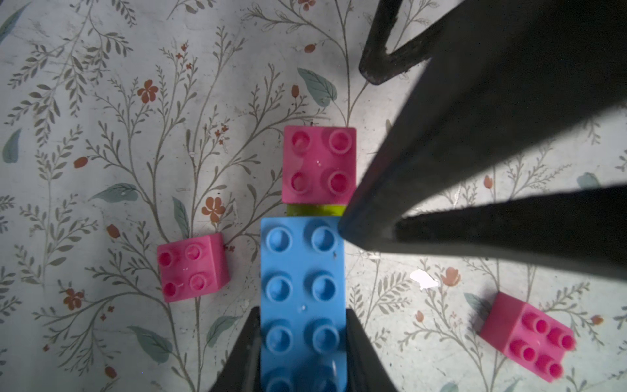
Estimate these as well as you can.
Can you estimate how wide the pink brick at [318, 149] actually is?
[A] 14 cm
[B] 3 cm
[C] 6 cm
B
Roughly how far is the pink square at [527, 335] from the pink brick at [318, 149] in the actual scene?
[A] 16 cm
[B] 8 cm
A
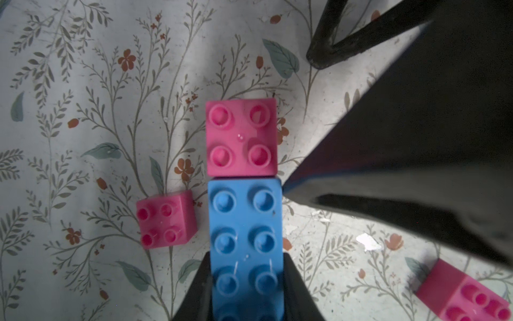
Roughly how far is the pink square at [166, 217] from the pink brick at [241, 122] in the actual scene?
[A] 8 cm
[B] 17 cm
A
